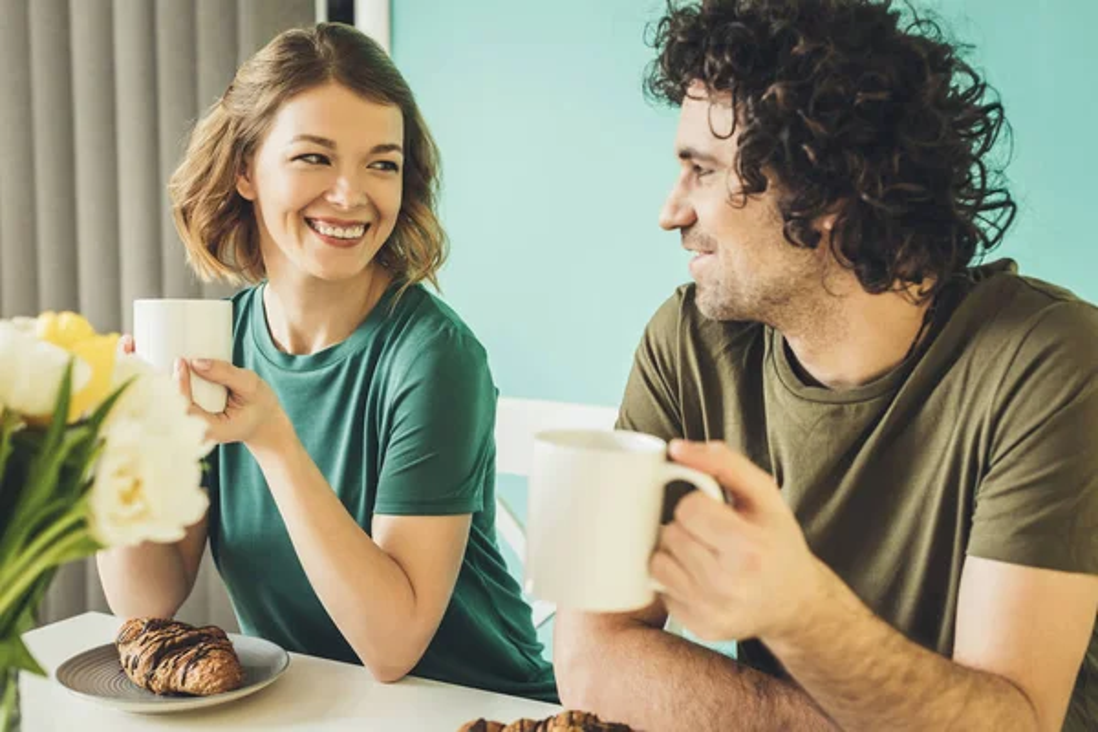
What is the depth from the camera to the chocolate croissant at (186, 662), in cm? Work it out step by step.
Edge pixels: (117, 655), (238, 655)
Physical span across the line of sight ≈ 12.4 cm
Span in pixels = 238 − 117 = 121 px
Focal length ≈ 1070 px
Depth = focal length × physical span ÷ span in pixels = 1070 × 12.4 ÷ 121 = 109.7 cm
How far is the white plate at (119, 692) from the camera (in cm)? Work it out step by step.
Edge pixels: (54, 679), (290, 661)
Physical span across the line of sight ≈ 24.8 cm
Span in pixels = √((290 − 54)² + (679 − 661)²) = 237 px
Depth = focal length × physical span ÷ span in pixels = 1070 × 24.8 ÷ 237 = 112.0 cm
